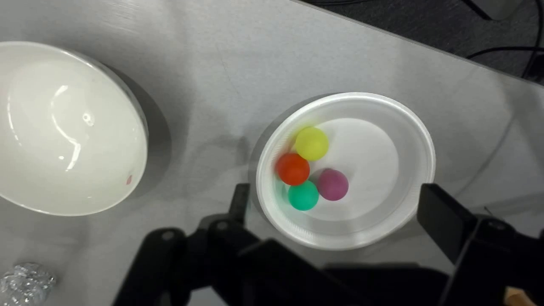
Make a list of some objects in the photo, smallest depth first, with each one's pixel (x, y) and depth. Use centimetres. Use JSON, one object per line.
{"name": "white ceramic bowl", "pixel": [73, 135], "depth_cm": 35.8}
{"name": "yellow ball", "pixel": [311, 143], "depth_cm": 37.2}
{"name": "orange ball", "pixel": [293, 169], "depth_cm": 37.3}
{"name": "purple ball", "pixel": [332, 185], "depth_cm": 38.5}
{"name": "green ball", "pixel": [304, 196], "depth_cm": 38.7}
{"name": "white plastic bowl", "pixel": [385, 152], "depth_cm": 40.5}

